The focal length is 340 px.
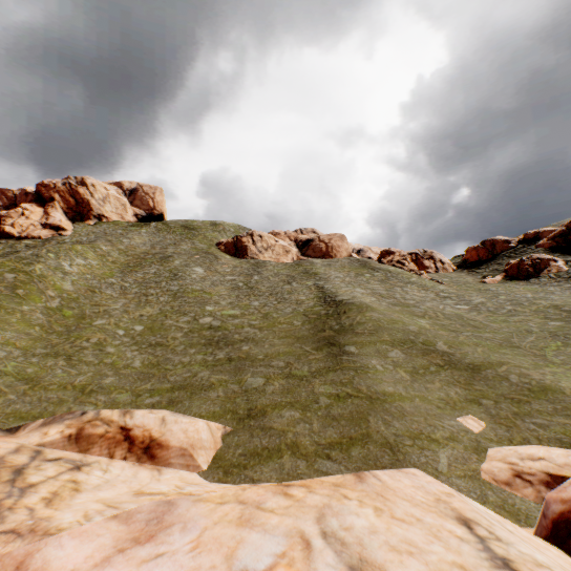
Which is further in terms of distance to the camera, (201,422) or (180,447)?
(201,422)

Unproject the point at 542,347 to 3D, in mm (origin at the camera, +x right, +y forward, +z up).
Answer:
(16511, 21644, -4036)

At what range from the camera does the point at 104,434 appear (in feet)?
38.7

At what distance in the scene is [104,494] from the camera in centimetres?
912

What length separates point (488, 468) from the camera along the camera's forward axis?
1118cm

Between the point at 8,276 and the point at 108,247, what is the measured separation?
2254 cm

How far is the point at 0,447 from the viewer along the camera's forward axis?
10.2 meters

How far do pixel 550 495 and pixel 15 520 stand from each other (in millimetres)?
10679

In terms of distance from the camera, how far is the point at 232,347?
24274mm

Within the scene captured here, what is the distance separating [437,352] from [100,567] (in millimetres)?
21018

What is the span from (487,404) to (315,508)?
14.7 m

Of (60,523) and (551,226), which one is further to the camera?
(551,226)

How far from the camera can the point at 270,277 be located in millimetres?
45587

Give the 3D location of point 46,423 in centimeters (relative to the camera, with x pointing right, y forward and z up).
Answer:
(-865, 1222, -501)

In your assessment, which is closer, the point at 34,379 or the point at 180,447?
the point at 180,447

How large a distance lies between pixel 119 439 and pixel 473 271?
56.5 m

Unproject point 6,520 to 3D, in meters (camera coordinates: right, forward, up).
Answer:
(-5.77, 7.00, -4.86)

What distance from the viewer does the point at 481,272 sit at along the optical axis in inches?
2072

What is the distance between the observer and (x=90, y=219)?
231ft

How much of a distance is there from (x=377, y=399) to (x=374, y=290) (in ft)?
75.8

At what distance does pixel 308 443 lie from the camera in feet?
42.6

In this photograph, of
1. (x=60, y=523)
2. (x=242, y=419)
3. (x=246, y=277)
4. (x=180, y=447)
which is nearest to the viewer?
(x=60, y=523)

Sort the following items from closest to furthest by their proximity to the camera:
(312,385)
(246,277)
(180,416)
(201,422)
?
(201,422), (180,416), (312,385), (246,277)
